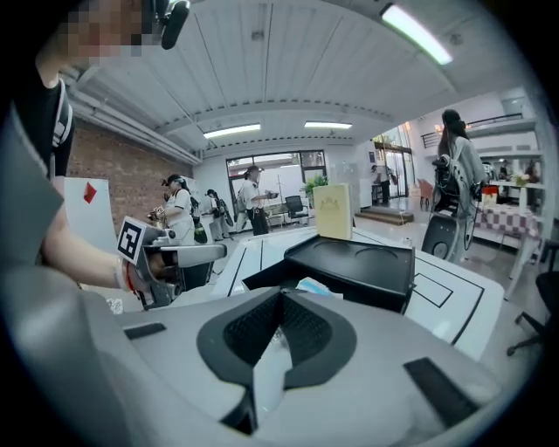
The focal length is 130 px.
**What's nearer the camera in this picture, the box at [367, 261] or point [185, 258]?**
Point [185, 258], I think.

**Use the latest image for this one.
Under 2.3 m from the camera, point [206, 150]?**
No

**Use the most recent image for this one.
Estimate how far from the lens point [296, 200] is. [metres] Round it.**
Roughly 3.7 m from the viewpoint.

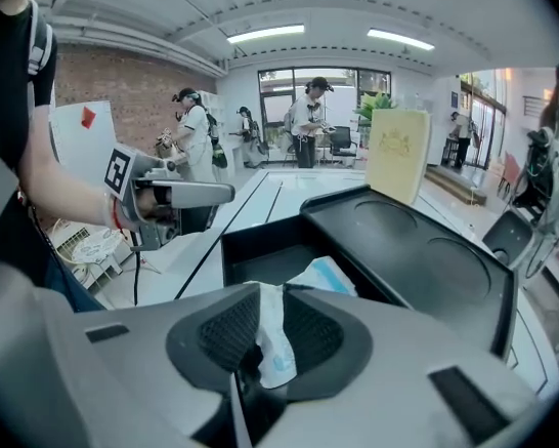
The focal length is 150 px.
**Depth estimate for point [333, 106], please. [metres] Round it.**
It's 3.2 m away.

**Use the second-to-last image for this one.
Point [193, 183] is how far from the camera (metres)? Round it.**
I'd say 3.5 m.

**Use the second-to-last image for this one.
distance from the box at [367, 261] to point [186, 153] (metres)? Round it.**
About 4.2 m, straight-line.

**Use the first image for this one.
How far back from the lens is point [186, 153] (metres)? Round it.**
That's 2.9 m.

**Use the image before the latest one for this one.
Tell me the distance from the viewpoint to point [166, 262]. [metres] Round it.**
Estimated at 0.2 m.

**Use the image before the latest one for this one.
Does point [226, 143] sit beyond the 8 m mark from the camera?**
No

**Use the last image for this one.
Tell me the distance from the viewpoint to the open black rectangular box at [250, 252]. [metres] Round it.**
Roughly 0.2 m.

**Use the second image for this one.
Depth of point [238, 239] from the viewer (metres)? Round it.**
About 0.2 m.

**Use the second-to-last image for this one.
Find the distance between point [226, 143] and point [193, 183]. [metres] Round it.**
Around 1.6 m, point to point.

